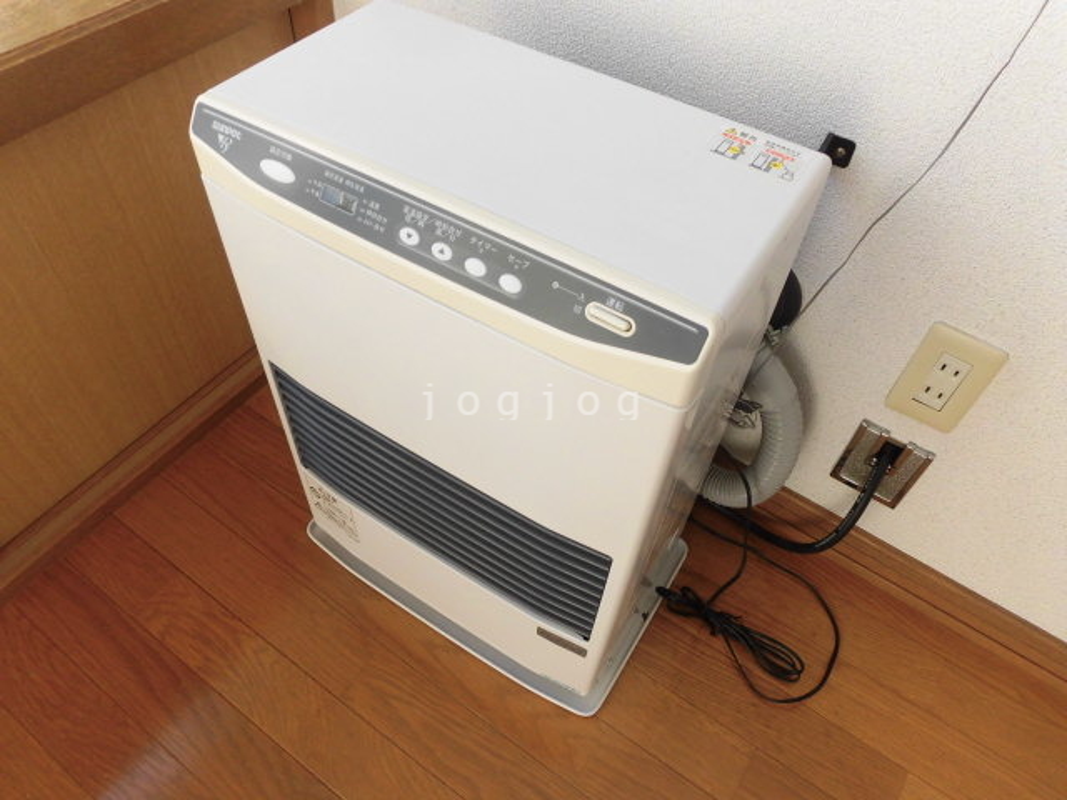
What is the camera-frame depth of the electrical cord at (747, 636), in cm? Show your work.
Edges: (700, 526), (837, 662)
Real size across the line of sight: about 22.7 cm
Apparent size = sqrt((837 - 700)^2 + (662 - 526)^2) = 193 px
Focal length: about 740 px
Depth = focal length * real size / apparent size = 740 * 22.7 / 193 = 87.0 cm
